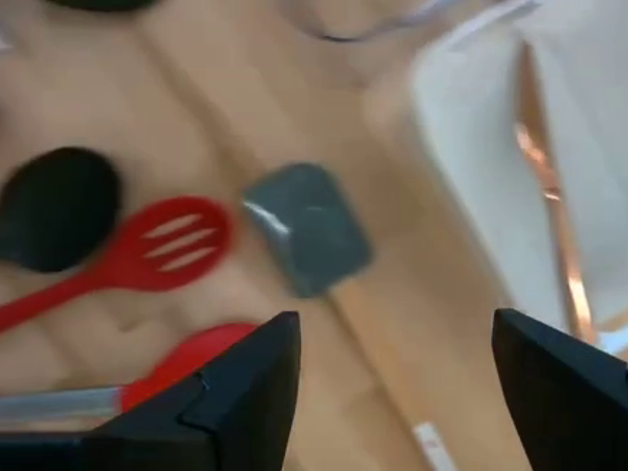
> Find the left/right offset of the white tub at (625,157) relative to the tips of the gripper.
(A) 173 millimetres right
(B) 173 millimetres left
A
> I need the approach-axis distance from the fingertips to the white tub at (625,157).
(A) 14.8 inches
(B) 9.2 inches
B
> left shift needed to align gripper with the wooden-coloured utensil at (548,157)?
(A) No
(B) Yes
A
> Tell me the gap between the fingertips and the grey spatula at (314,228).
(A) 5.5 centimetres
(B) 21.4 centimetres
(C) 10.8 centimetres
B
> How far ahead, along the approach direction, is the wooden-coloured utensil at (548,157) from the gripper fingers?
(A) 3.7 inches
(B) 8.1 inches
B
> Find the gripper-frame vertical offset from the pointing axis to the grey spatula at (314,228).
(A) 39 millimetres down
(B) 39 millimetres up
A
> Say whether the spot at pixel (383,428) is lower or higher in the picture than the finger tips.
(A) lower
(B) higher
A
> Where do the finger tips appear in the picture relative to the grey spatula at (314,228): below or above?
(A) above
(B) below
B
